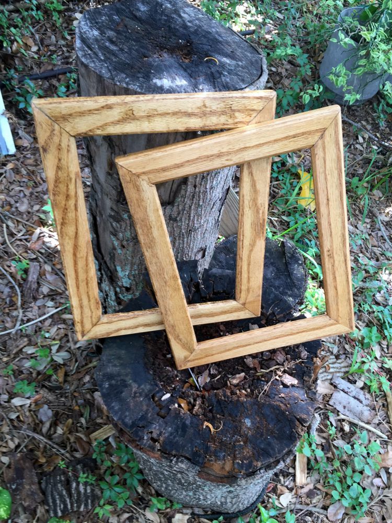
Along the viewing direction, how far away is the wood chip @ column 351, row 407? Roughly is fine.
The wood chip @ column 351, row 407 sits about 104 cm away.

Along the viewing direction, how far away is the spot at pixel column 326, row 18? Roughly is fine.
The spot at pixel column 326, row 18 sits about 146 cm away.

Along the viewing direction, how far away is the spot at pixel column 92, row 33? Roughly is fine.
The spot at pixel column 92, row 33 sits about 70 cm away.

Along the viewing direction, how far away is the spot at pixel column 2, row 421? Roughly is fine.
The spot at pixel column 2, row 421 sits about 90 cm away.

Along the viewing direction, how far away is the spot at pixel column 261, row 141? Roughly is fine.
The spot at pixel column 261, row 141 sits about 69 cm away.

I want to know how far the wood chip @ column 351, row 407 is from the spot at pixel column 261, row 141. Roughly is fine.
About 58 cm, straight-line.

